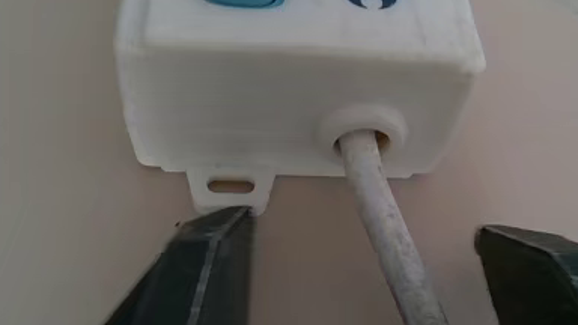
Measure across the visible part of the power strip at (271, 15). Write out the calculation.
Real size ≈ 5.8 cm
Opposite edges: (121, 15), (470, 15)
Apparent size = 470 − 121 = 349 px
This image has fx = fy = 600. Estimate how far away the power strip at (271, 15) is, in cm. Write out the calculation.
Depth = focal length × real size / apparent size = 600 × 5.8 / 349 = 10.0 cm
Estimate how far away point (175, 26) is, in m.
0.09
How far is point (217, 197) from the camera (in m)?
0.11
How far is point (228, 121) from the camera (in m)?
0.10
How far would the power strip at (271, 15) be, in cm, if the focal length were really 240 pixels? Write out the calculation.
Depth = focal length × real size / apparent size = 240 × 5.8 / 349 = 4.0 cm
